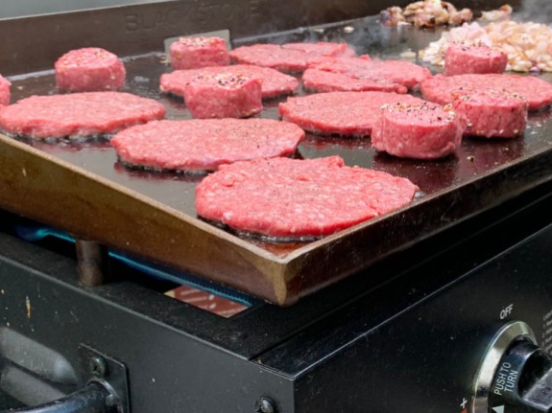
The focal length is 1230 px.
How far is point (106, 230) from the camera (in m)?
0.631
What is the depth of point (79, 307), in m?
0.665
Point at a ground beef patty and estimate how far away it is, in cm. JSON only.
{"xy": [299, 196], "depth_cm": 69.0}
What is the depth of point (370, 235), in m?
0.613
